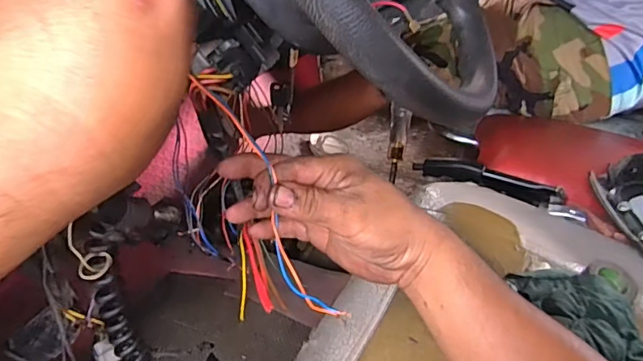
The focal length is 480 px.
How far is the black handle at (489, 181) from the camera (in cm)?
71.6
